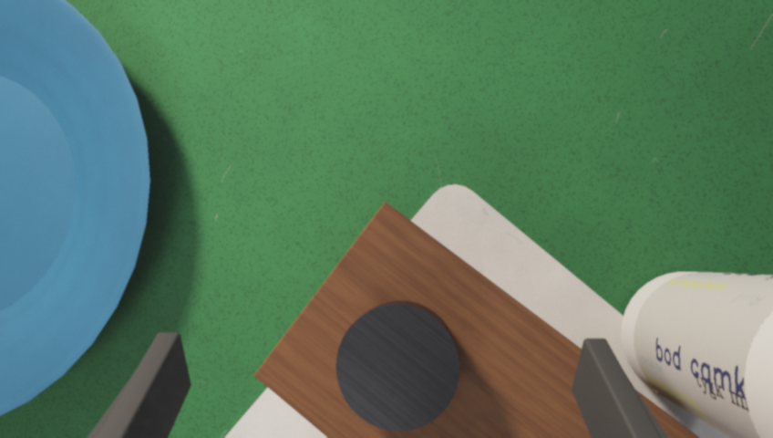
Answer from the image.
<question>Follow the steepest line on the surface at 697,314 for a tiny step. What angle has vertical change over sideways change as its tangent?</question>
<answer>90 deg</answer>
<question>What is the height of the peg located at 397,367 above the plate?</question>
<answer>0.7 inches</answer>
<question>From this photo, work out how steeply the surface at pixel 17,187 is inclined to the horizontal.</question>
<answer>0 deg</answer>
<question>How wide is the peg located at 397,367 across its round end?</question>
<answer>1.6 inches</answer>
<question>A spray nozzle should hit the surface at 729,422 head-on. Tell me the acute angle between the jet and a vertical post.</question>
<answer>90 deg</answer>
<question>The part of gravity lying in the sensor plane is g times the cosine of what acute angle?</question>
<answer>83 deg</answer>
